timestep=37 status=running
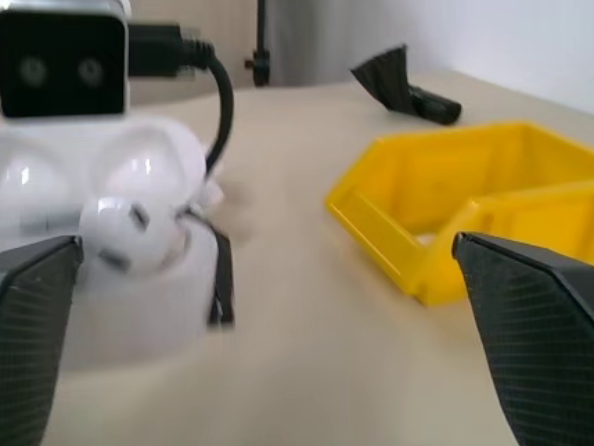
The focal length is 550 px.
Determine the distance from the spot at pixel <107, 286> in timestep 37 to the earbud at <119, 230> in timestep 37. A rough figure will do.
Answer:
12 millimeters or so.
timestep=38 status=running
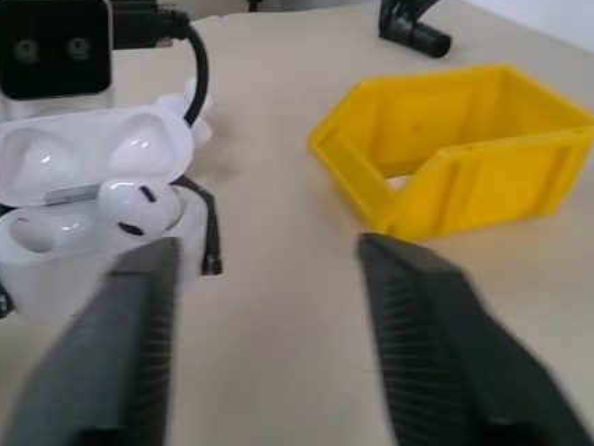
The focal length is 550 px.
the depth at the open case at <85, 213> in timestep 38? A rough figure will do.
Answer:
148 millimeters or so.
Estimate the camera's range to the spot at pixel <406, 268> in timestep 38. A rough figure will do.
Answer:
About 83 millimeters from the camera.
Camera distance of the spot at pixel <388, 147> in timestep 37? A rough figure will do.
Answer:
421 millimeters from the camera.
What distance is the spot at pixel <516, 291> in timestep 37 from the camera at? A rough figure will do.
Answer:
About 86 millimeters from the camera.
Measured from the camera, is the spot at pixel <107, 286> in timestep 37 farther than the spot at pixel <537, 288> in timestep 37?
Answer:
Yes
